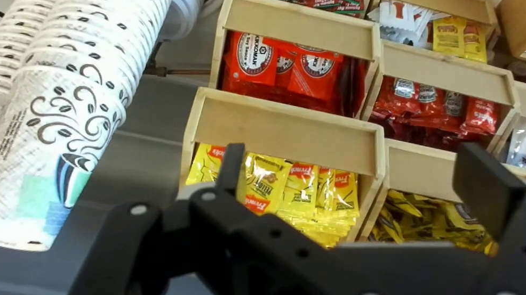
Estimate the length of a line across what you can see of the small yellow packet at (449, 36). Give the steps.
Physical size ≈ 3.9 cm
Edge pixels: (433, 36), (463, 37)
Size in pixels = √((463 - 433)² + (37 - 36)²) = 30 px
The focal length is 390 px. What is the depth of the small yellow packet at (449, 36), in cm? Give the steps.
Distance from the camera = focal length × physical size / size in pixels = 390 × 3.9 / 30 = 50.7 cm
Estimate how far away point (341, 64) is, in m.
0.412
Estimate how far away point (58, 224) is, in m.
0.274
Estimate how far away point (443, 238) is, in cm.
33.5
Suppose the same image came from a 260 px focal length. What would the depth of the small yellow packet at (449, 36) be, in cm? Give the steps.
Distance from the camera = focal length × physical size / size in pixels = 260 × 3.9 / 30 = 33.8 cm
